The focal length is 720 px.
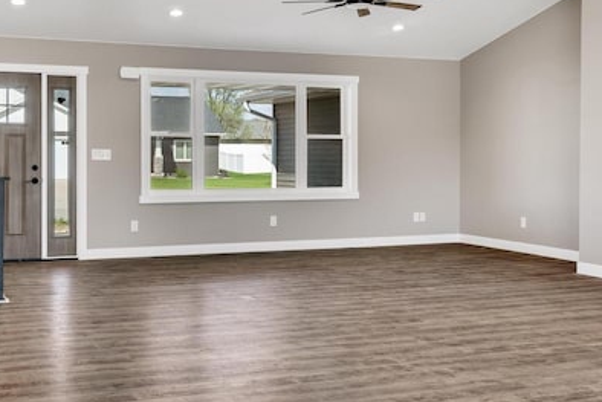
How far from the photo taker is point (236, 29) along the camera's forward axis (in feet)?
26.1

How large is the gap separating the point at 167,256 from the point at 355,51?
3.43 meters

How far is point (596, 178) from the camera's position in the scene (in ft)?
22.6

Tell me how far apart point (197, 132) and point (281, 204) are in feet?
4.47

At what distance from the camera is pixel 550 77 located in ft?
26.7

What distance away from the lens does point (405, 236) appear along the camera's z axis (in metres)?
9.48

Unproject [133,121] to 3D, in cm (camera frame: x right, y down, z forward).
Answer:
(-192, -91, 811)

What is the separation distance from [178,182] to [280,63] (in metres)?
1.95

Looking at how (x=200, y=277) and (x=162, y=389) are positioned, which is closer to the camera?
(x=162, y=389)

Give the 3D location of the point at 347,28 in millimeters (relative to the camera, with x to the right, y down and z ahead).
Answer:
(530, -1974, 8172)

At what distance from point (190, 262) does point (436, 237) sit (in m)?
3.52

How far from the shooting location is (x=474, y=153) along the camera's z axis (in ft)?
31.0

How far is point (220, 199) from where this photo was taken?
28.0 ft

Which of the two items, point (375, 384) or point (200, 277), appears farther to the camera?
point (200, 277)

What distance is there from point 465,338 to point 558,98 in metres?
4.40

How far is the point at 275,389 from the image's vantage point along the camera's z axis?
349 centimetres

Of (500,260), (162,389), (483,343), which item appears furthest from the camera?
(500,260)

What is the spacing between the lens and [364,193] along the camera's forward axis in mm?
9235

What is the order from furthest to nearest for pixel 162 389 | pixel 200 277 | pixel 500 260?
pixel 500 260 > pixel 200 277 > pixel 162 389

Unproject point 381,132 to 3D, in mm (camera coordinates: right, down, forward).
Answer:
(1029, -890, 9301)

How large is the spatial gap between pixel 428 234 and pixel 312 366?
5.97 metres

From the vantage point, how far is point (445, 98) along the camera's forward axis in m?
9.63

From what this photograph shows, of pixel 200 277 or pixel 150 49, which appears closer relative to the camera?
pixel 200 277
